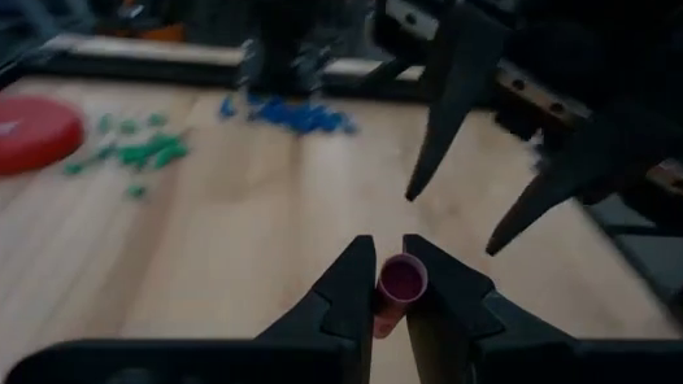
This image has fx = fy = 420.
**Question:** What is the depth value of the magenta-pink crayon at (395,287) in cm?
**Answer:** 9

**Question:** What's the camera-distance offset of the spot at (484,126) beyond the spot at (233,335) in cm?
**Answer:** 34

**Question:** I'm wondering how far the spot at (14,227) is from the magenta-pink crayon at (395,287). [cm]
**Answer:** 41

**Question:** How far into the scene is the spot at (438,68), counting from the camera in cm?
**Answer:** 19

